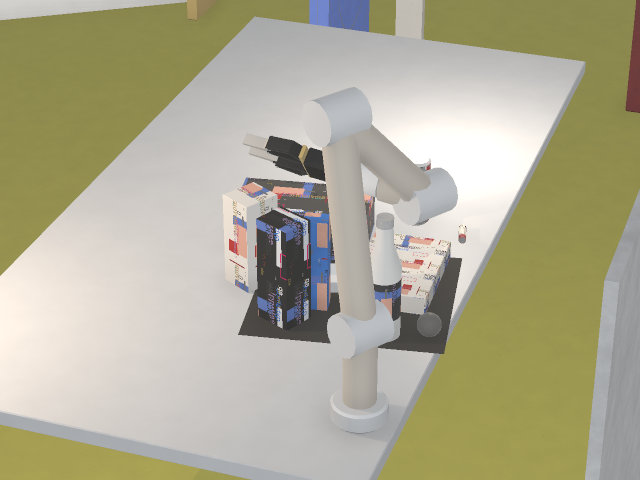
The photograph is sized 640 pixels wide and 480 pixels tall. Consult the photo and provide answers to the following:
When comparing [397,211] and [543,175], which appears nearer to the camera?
[397,211]

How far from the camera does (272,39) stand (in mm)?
4050

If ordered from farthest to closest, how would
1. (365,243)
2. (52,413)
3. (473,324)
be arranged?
(473,324), (52,413), (365,243)

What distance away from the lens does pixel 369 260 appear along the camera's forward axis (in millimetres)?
2593

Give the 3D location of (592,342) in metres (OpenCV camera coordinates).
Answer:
(0.696, 0.262, 4.337)

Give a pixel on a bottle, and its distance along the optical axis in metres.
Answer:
(387, 269), 2.851 metres

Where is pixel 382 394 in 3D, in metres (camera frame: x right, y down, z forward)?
(0.100, 0.248, 2.728)

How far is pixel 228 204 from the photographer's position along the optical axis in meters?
3.008

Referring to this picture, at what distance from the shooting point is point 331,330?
2644 mm

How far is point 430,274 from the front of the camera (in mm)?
3049

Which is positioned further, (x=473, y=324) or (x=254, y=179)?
(x=473, y=324)

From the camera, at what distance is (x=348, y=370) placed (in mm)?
2663

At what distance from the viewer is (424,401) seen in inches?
161.97

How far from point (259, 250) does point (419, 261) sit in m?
0.332

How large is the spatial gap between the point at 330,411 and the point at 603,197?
8.069 ft

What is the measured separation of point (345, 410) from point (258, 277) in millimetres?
363

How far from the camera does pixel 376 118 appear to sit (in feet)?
12.070

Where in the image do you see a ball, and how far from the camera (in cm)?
(429, 324), 290.9 cm

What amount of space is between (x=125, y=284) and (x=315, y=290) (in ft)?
1.179
